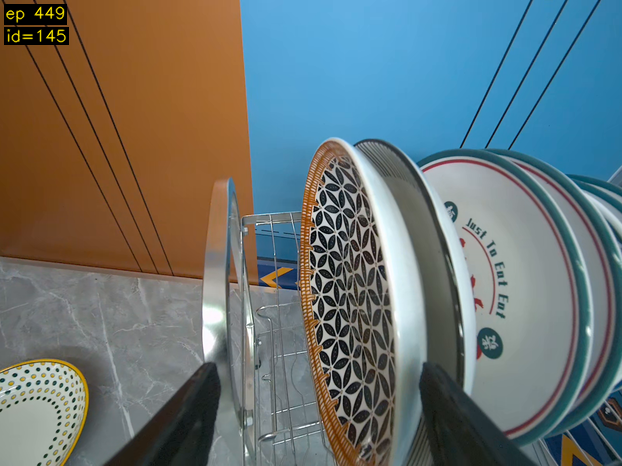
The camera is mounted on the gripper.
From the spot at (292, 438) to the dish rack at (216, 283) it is 0.406 m.
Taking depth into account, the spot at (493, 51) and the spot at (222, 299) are 0.394 m apart.
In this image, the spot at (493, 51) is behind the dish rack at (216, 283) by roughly 0.163 m.
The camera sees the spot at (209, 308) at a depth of 0.133 m.
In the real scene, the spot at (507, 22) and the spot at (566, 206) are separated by 0.267 m, point to point.
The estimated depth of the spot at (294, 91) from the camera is 0.354 m.
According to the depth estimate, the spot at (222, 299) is 0.135 m from the camera.
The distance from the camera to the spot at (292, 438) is 0.428 m.
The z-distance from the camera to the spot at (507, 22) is 0.283 m.
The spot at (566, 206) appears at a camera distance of 0.141 m.
